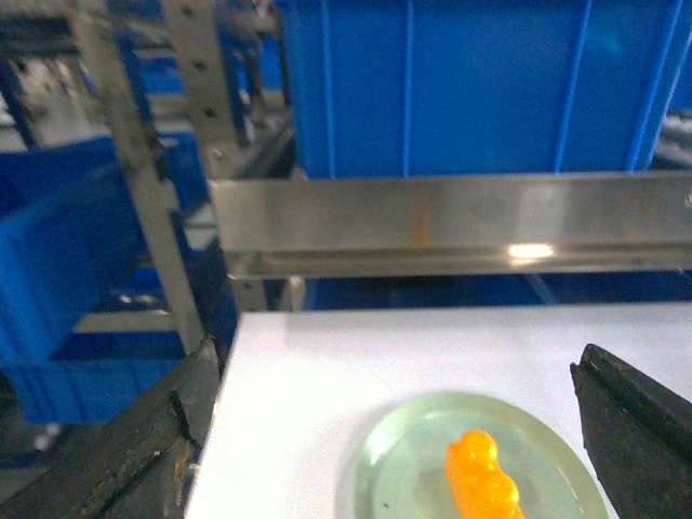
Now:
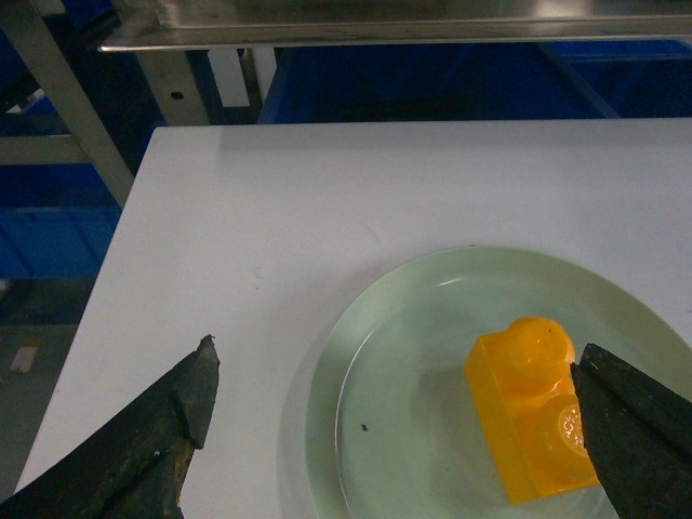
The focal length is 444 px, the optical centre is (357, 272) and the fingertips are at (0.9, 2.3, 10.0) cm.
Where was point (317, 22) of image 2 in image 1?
[349, 260]
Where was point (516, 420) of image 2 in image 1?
[470, 489]
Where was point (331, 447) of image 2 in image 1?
[366, 516]
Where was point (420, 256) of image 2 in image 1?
[415, 399]
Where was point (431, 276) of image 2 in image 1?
[422, 412]
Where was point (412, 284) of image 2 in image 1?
[411, 418]
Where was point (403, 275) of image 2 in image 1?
[405, 412]
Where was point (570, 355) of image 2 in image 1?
[493, 447]
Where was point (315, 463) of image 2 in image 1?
out of view
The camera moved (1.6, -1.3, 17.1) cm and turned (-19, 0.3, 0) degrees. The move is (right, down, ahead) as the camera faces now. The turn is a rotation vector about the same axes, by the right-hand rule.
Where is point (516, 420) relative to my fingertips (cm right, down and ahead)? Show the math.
Same point in image 1: (470, 489)
Lens distortion: small
With the camera's turn undone = (470, 489) rotated by (19, -0.3, 0) degrees = (457, 327)
Disparity in y = 327 - 420 = -93 px
Pixels from centre = 327 - 272 = 55 px
Depth = (focal length × move down - pixels from centre × move ahead) / disparity = (444 × (-1.3) - 55 × 17.1) / (-93) = (-577.2 - 940.5) / (-93) = -1517.7 / (-93) = 16.3 cm
Right of the camera = (x - centre x) × depth / focal length = (516 - 357) × 16.3 / 444 = 5.8 cm
Down from the camera = (y - centre y) × depth / focal length = (420 - 272) × 16.3 / 444 = 5.4 cm
From the fingertips = (right, down, depth) - fingertips = (5.8, 5.4, 16.3) - (0.9, 2.3, 10.0) = (4.9, 3.1, 6.3) cm
Between the fingers? no
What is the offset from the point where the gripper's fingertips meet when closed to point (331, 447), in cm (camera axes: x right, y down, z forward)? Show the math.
Same point in image 1: (366, 516)
Lens distortion: small
With the camera's turn undone = (366, 516) rotated by (19, -0.3, 0) degrees = (363, 349)
Disparity in y = 349 - 447 = -98 px
Pixels from centre = 349 - 272 = 77 px
Depth = (focal length × move down - pixels from centre × move ahead) / disparity = (444 × (-1.3) - 77 × 17.1) / (-98) = (-577.2 - 1316.7) / (-98) = -1893.9 / (-98) = 19.3 cm
Right of the camera = (x - centre x) × depth / focal length = (331 - 357) × 19.3 / 444 = -1.1 cm
Down from the camera = (y - centre y) × depth / focal length = (447 - 272) × 19.3 / 444 = 7.6 cm
From the fingertips = (right, down, depth) - fingertips = (-1.1, 7.6, 19.3) - (0.9, 2.3, 10.0) = (-2.0, 5.3, 9.3) cm
Between the fingers? no
